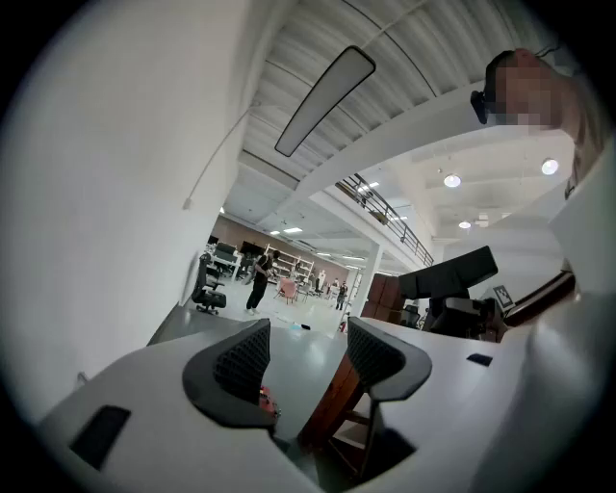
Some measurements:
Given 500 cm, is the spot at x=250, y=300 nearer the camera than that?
yes

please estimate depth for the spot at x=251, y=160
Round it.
209 cm

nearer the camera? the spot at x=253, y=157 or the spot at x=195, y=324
the spot at x=195, y=324

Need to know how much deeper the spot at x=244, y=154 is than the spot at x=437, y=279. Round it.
176 cm

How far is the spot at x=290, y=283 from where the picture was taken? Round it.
448 cm

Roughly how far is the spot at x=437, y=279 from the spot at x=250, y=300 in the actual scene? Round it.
332 cm

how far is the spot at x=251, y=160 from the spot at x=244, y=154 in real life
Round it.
15 cm

